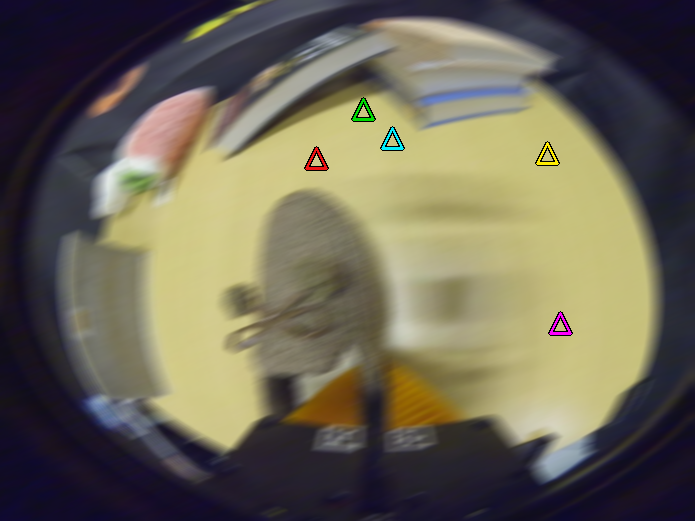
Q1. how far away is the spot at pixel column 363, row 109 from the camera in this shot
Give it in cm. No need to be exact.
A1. 23 cm

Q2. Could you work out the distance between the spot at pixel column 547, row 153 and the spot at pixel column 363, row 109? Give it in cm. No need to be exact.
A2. 23 cm

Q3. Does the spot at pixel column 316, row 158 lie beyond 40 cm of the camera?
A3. no

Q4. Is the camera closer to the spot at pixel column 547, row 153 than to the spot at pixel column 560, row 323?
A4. no

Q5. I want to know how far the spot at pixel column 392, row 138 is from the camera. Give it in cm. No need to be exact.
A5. 21 cm

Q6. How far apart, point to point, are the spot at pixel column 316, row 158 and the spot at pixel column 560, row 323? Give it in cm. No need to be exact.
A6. 30 cm

